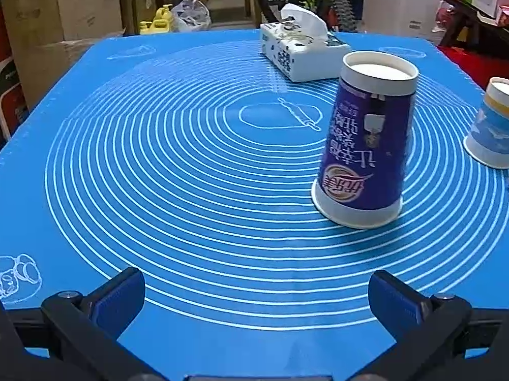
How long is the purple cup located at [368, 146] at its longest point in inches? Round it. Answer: roughly 5 inches
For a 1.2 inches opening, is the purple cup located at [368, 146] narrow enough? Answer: no
